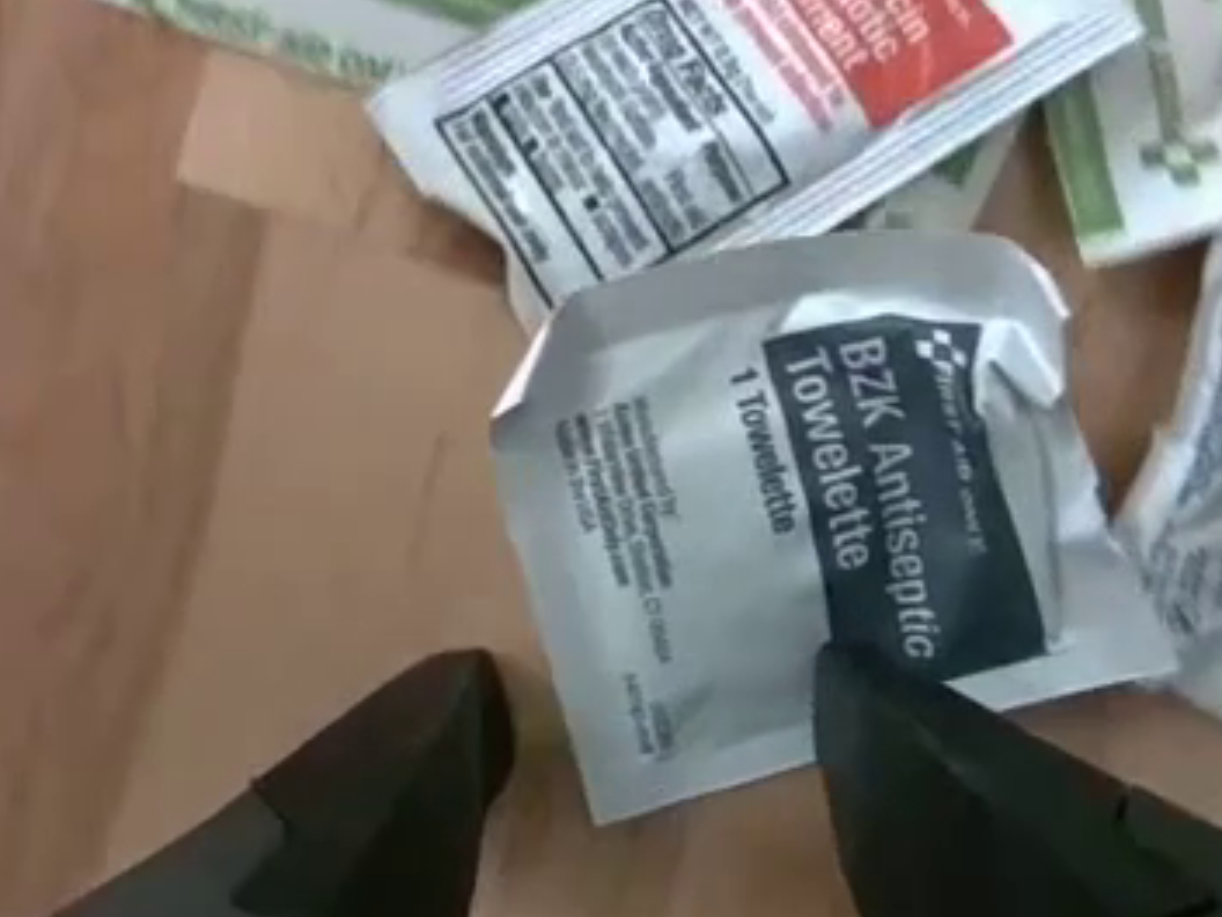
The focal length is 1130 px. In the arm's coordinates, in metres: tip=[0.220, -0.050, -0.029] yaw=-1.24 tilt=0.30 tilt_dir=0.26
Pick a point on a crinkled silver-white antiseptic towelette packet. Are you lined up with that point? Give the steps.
Crinkled silver-white antiseptic towelette packet: at (817, 501)
Going straight down, the gripper lands at: (662, 705)
Offset right in the picture ≈ 0.008 m
Offset up in the picture ≈ 0.021 m
Picture right, in the arm's axes = (cos(yaw), sin(yaw)) = (cos(-1.24), sin(-1.24)) = (0.325, -0.946)
Picture up, in the arm's axes = (-sin(yaw), cos(yaw)) = (0.946, 0.325)
Move = offset right × picture right + offset up × picture up = 0.008 × (0.325, -0.946) + 0.021 × (0.946, 0.325) = (0.022, -0.001) m
Target = tip + move = (0.220, -0.050) + (0.022, -0.001) = (0.242, -0.051) m
Distance to move = √(0.022² + (-0.001)²) = 0.022 m
Lined up (within 0.02 m)? 0.022 ≥ 0.02, so no
